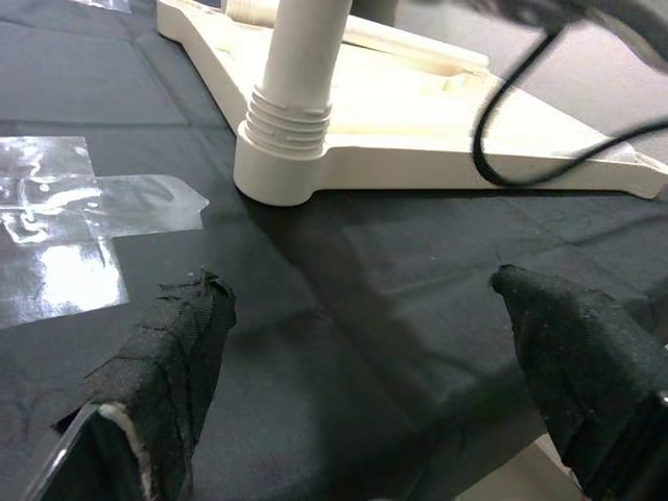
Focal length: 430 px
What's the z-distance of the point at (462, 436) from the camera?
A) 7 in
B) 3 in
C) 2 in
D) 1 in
A
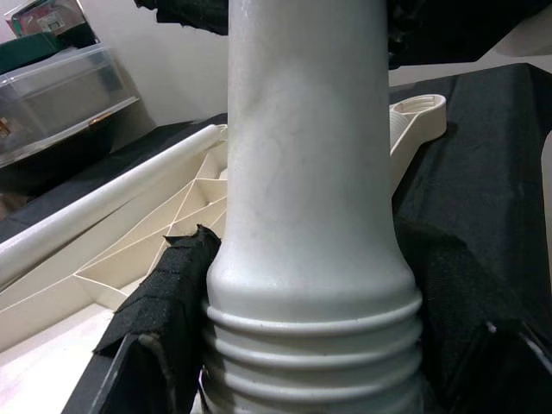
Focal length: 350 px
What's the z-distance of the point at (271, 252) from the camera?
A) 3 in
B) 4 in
A
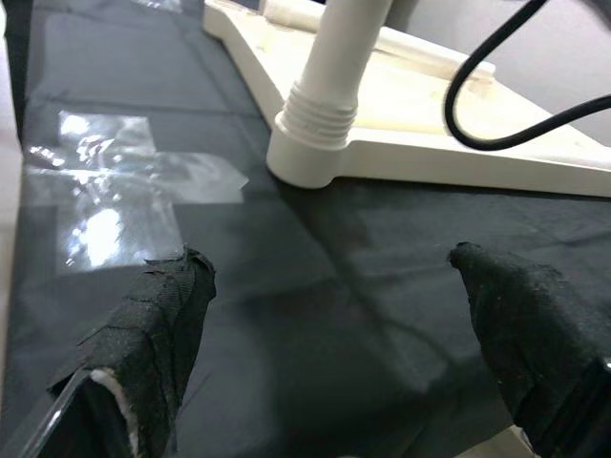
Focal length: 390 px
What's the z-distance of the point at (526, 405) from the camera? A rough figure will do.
3 in
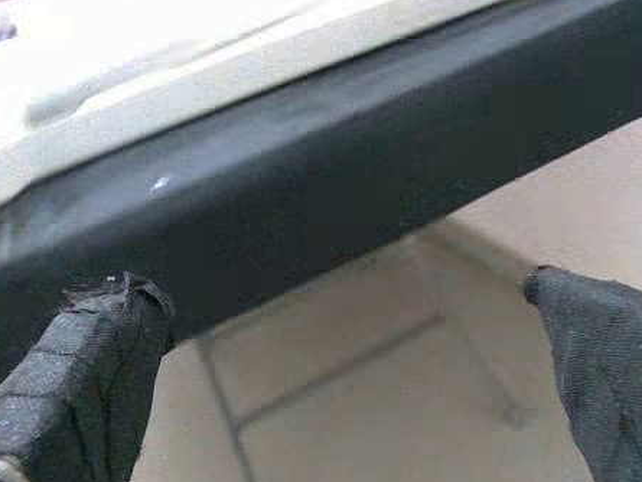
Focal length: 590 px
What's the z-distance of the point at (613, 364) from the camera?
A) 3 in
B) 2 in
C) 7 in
A
